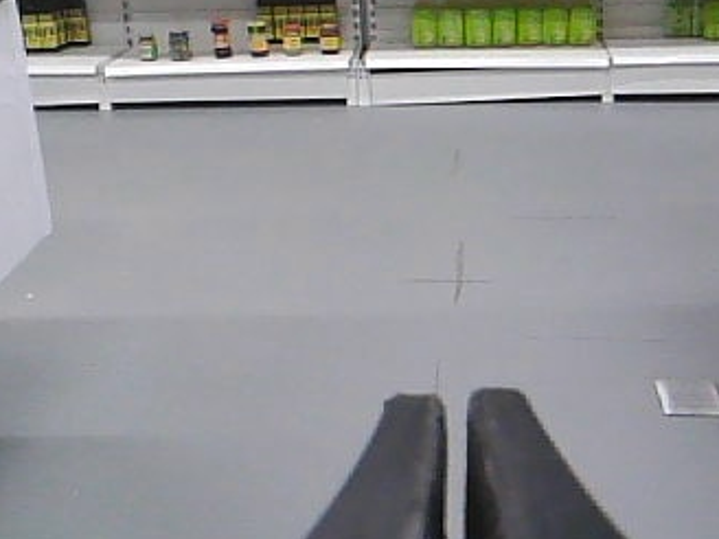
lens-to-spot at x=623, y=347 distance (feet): 7
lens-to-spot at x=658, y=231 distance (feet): 9
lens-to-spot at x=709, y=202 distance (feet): 9
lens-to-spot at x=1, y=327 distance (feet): 8
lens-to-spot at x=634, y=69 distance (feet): 12
